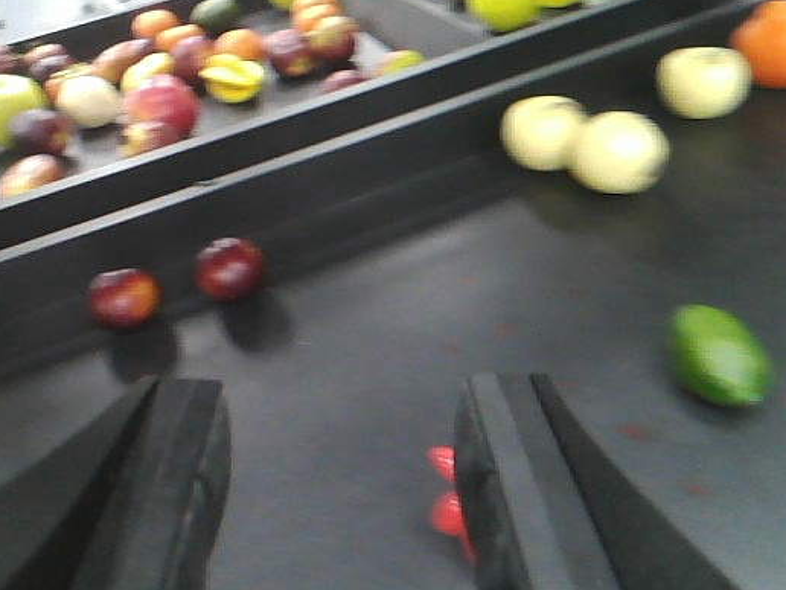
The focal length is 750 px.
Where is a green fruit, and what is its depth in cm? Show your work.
Location: (722, 365)
Opposite edges: (721, 310), (721, 404)
Size in pixels = 404 − 310 = 94 px
Actual size ≈ 6.7 cm
Depth = focal length × actual size ÷ size in pixels = 750 × 6.7 ÷ 94 = 53.5 cm
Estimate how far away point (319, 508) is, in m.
0.52
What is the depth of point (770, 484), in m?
0.47
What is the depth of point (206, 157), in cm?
90.6
